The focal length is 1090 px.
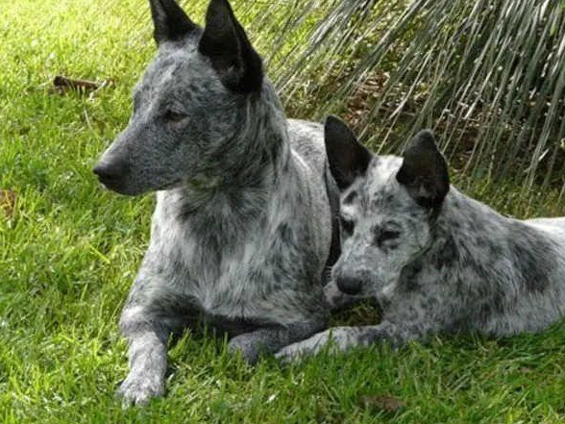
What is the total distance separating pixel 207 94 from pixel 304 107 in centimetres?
178

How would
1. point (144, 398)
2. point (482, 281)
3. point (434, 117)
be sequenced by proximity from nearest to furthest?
1. point (144, 398)
2. point (482, 281)
3. point (434, 117)

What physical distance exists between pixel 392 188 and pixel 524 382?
2.55 ft

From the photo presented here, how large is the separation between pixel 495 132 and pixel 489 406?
1353mm

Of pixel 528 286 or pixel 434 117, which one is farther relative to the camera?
pixel 434 117

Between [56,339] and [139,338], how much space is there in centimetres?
28

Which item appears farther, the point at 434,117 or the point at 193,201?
the point at 434,117

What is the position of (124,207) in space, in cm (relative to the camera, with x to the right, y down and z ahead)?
(-67, -2, 457)

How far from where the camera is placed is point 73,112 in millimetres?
5444

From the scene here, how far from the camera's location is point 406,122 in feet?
16.1

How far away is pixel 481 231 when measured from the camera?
3969 millimetres

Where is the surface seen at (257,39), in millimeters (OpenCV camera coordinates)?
(-124, -838, 5298)

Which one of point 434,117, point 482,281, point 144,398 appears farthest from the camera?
point 434,117

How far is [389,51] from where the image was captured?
17.1 feet

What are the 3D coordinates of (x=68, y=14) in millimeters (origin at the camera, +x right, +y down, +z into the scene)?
(-1324, -1220, 6706)

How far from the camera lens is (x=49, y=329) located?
3741mm

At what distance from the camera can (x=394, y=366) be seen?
143 inches

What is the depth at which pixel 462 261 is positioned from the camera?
12.8 feet

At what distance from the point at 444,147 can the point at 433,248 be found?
68 cm

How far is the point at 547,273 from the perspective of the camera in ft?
13.4

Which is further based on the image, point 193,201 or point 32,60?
point 32,60

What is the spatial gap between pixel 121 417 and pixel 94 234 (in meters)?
1.32

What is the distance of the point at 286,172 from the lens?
3.87 meters
